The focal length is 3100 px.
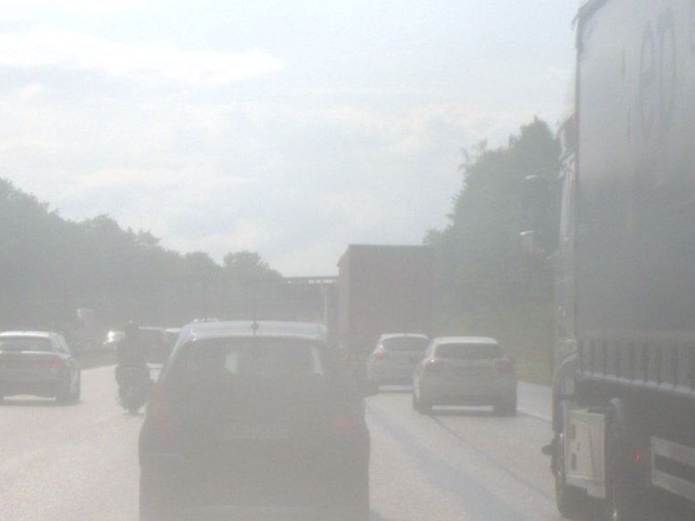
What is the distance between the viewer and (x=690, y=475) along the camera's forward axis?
20454 millimetres

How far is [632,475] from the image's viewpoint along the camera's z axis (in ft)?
72.8

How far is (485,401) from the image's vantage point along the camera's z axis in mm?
55933

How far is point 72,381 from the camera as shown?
60873mm
